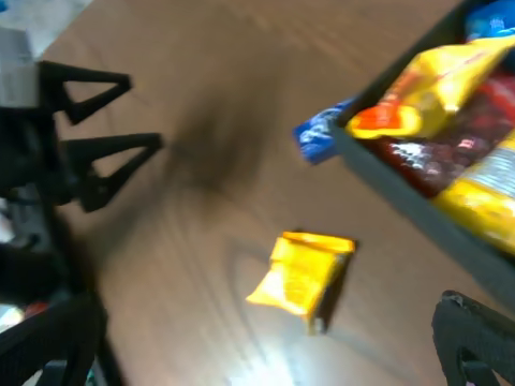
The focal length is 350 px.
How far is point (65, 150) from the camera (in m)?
0.254
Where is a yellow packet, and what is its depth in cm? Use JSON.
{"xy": [305, 276], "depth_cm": 27.3}
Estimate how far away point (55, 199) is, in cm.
28.6
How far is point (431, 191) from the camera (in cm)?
24.9
